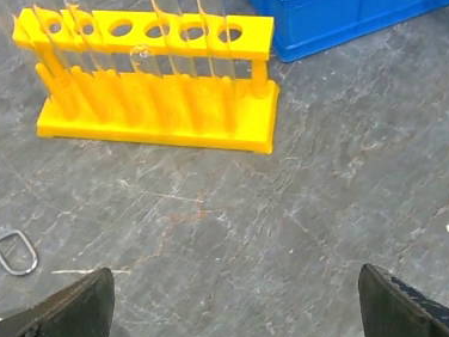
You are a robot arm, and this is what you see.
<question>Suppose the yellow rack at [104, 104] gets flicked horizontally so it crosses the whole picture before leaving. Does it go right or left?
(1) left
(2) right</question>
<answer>2</answer>
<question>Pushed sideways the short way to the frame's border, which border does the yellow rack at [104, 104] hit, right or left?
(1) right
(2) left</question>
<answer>2</answer>
